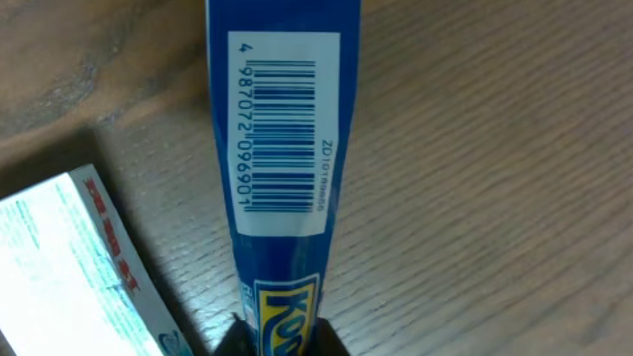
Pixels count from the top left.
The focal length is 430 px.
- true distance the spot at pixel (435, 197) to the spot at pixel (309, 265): 12.3 cm.
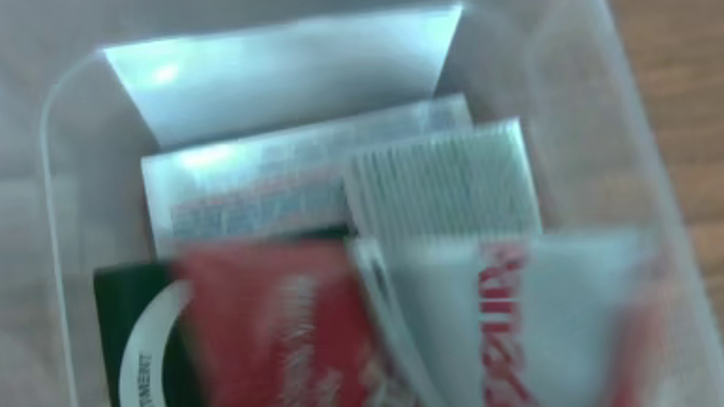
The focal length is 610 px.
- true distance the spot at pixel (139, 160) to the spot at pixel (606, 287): 13.3 cm.
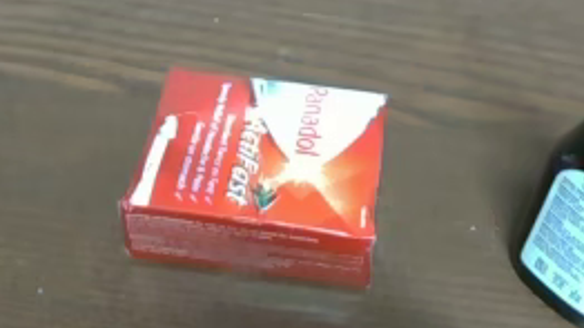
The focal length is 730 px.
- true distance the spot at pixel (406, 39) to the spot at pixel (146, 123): 13.3 cm.
